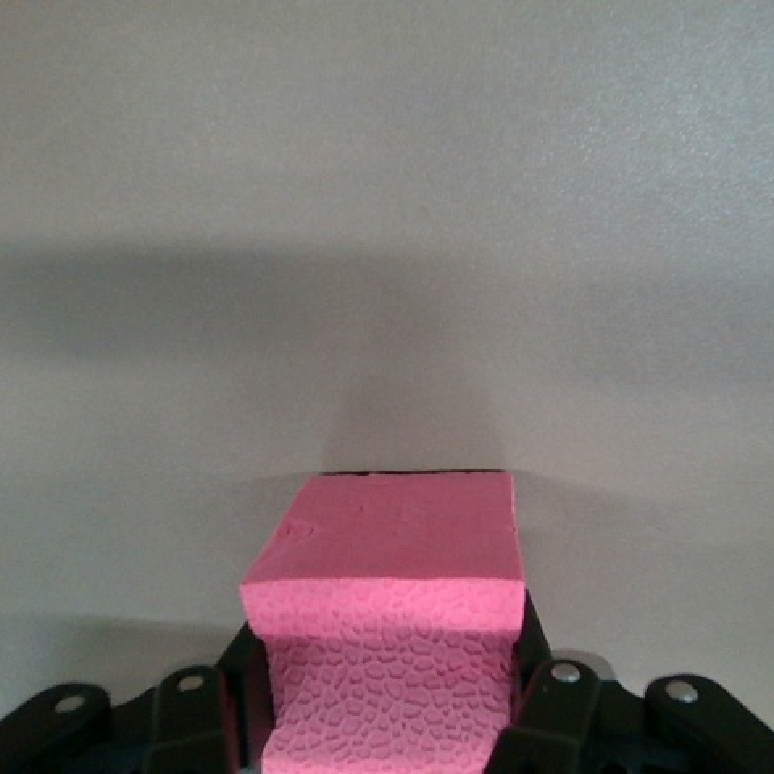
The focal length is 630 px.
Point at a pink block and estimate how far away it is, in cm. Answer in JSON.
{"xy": [381, 595], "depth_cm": 12.5}
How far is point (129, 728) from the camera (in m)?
0.107
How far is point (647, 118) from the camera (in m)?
0.154
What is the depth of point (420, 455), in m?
0.181
